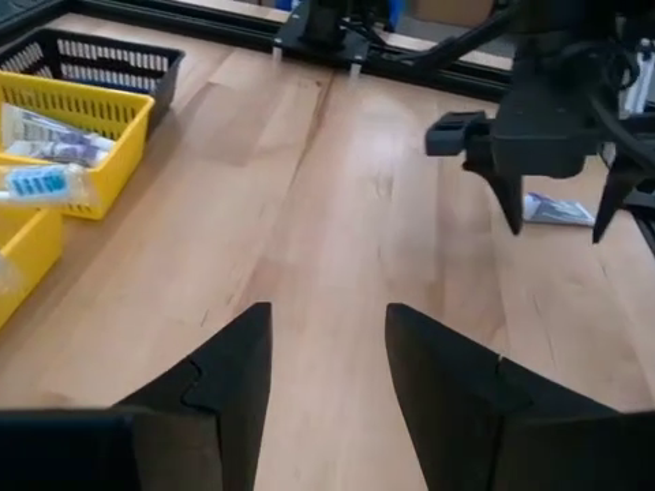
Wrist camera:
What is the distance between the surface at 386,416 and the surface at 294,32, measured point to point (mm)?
approximately 530 mm
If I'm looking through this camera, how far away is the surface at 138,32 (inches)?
approximately 23.1 in
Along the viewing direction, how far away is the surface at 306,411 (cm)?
approximately 25.2 cm
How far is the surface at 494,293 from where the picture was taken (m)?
approximately 0.348 m
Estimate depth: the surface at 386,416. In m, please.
approximately 0.259 m
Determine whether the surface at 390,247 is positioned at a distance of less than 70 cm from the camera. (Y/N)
Y
